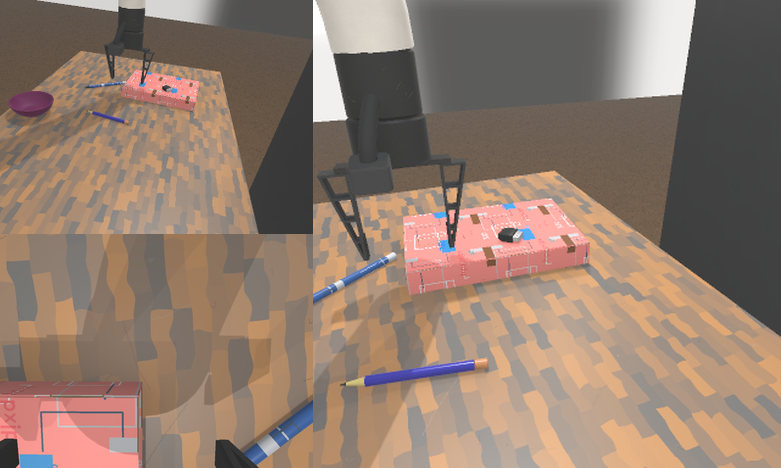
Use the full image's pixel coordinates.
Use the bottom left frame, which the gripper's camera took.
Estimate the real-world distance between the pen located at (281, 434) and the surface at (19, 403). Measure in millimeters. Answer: Roughly 139 millimeters
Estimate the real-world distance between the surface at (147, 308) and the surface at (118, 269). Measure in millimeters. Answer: Roughly 28 millimeters
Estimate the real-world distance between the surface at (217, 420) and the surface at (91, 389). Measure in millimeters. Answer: Roughly 77 millimeters
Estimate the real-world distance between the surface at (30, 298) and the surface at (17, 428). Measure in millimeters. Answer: Roughly 72 millimeters
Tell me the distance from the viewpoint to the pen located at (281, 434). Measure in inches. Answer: Roughly 5.3 inches
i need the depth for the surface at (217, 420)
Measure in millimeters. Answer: Roughly 142 millimeters
